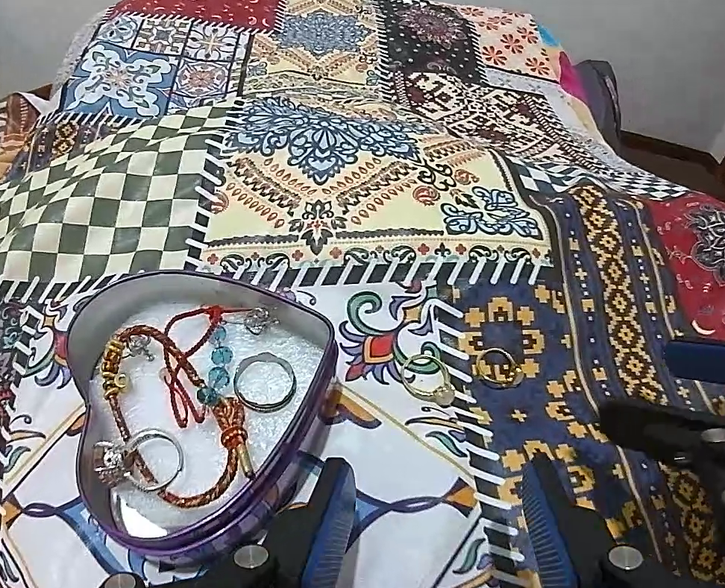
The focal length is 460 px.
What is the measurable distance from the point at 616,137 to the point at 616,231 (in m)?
1.371

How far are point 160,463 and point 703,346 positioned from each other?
205 mm

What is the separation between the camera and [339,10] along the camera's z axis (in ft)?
1.883

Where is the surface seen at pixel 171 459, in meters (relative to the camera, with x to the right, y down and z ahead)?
(-0.062, 0.049, 0.128)

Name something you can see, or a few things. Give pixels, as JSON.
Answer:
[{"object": "purple heart tin", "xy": [289, 472]}]

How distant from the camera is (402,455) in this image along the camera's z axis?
160mm

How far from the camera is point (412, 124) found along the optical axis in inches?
11.16

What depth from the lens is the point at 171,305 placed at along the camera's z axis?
0.545ft

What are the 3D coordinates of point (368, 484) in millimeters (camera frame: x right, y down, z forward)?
(1, 66, 150)

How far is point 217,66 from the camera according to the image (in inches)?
19.26

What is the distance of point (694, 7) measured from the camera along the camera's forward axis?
3.715ft

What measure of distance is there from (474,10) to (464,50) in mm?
172

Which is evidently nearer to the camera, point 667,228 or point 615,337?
point 615,337

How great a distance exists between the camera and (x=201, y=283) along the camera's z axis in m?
0.166

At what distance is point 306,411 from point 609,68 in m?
1.641

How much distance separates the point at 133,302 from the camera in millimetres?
161

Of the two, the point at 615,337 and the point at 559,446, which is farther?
the point at 615,337

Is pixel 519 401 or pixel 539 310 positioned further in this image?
pixel 539 310
